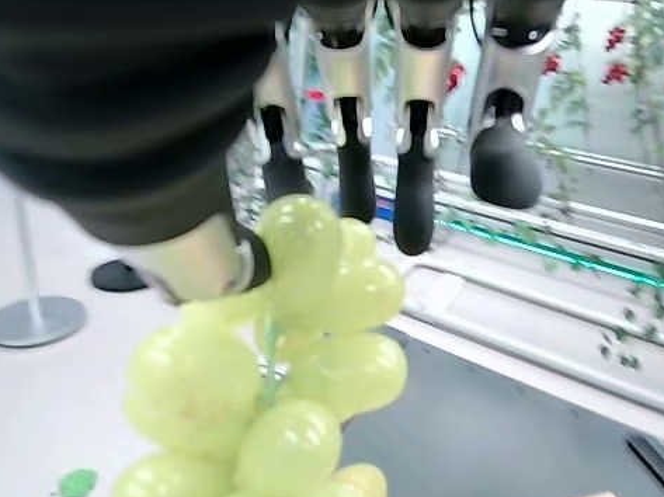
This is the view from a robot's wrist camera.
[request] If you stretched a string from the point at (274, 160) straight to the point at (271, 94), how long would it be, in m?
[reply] About 0.021m.
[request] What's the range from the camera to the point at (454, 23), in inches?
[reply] About 4.7in.
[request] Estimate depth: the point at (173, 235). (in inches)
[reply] About 3.0in.
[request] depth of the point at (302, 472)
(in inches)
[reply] About 4.4in.
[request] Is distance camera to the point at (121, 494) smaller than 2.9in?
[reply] No.
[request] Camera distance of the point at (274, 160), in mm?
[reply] About 147mm.
